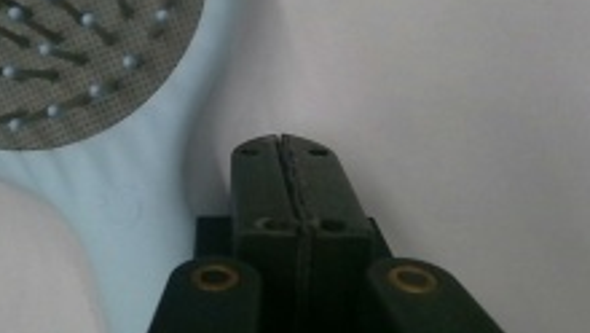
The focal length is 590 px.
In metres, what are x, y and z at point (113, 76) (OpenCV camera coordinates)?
(-0.030, -0.015, 0.092)

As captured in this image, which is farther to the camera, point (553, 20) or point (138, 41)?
point (553, 20)

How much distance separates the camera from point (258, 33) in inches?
4.75

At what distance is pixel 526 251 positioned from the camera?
118 mm

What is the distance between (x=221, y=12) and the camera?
0.311 ft

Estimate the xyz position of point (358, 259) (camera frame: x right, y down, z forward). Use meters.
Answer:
(0.008, 0.012, 0.077)

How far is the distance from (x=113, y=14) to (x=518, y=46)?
8.1 cm

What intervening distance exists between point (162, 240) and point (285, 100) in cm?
4.3

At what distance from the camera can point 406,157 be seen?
119 millimetres

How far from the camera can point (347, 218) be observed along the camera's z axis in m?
0.079

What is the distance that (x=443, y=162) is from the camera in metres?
0.119

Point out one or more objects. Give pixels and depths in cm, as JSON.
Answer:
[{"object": "handle", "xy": [127, 221], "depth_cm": 9.1}]

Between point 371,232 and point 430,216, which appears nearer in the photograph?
point 371,232

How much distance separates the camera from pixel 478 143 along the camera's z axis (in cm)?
12.0

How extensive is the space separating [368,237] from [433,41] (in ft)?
0.198

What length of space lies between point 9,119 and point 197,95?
31 mm

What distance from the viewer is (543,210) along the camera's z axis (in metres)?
0.119
